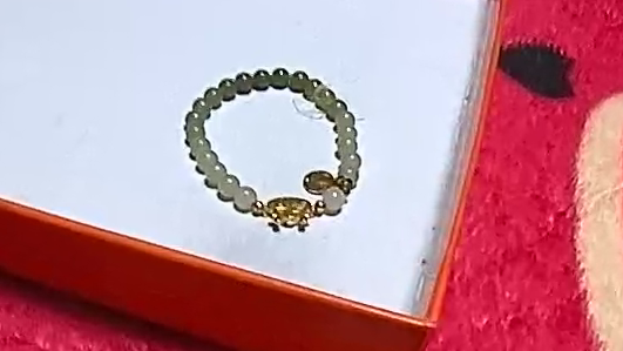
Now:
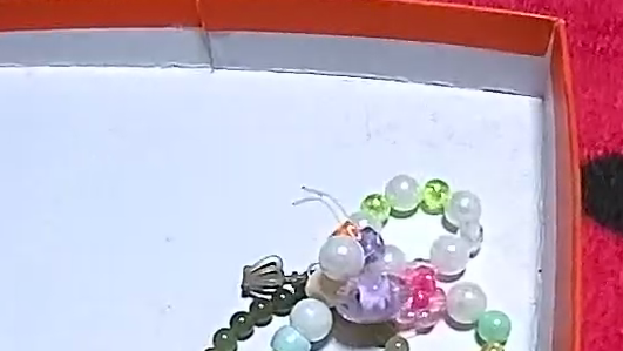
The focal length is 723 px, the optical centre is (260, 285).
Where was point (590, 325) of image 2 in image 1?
[502, 140]
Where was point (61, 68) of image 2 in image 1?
out of view
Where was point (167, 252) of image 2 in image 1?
[171, 44]
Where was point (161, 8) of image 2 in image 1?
out of view
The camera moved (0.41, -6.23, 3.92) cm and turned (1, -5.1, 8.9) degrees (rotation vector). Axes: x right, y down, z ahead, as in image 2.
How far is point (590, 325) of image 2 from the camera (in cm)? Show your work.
In image 1: (502, 140)
Lens distortion: too large to triangulate
Depth by eye ~ 16.2 cm
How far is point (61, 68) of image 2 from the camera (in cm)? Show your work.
In image 1: out of view, so can't triangulate
Depth by eye ~ 25.5 cm
